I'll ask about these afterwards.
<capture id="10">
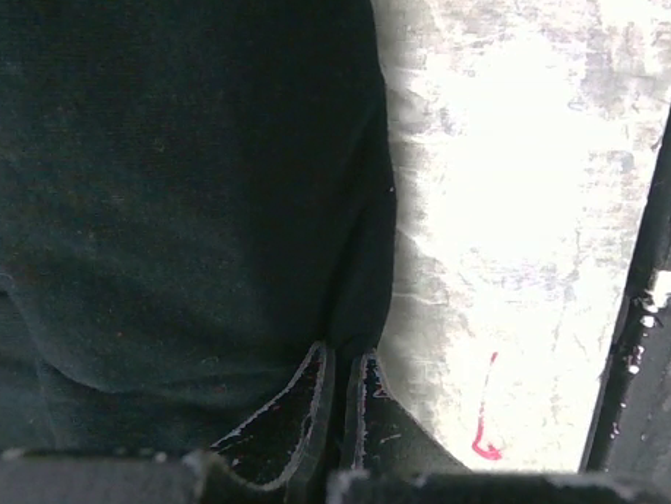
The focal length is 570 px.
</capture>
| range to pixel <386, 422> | 0.091 meters |
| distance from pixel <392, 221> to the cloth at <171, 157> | 0.054 meters |
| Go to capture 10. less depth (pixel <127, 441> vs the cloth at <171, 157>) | The cloth at <171, 157> |
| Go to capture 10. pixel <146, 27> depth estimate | 0.127 meters |
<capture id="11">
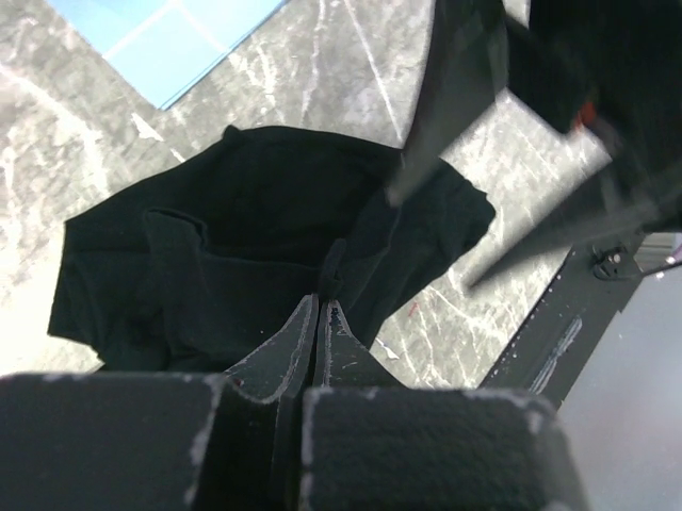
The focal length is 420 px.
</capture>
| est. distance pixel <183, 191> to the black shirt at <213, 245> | 0.048 meters |
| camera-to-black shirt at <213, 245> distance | 0.338 meters |
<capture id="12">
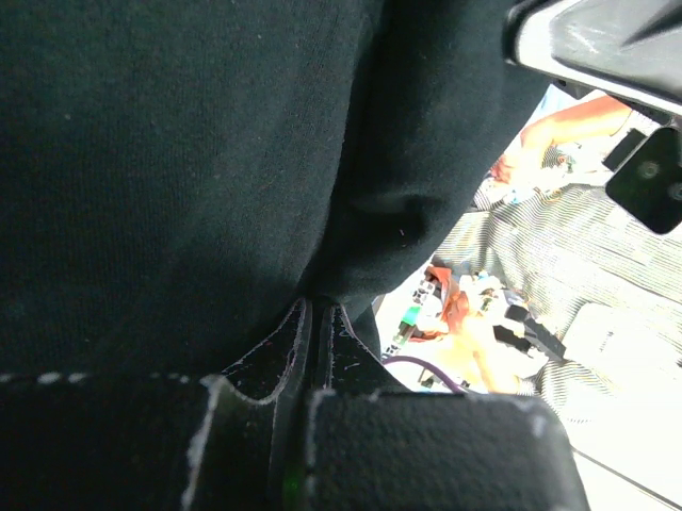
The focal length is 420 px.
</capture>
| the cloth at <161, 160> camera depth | 0.076 meters |
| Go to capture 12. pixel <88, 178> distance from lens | 0.069 meters |
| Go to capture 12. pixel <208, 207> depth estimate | 0.091 meters |
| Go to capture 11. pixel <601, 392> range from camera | 0.546 meters |
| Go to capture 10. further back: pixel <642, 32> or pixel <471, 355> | Pixel <471, 355> |
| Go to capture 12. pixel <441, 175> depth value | 0.134 meters |
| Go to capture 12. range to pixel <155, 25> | 0.064 meters |
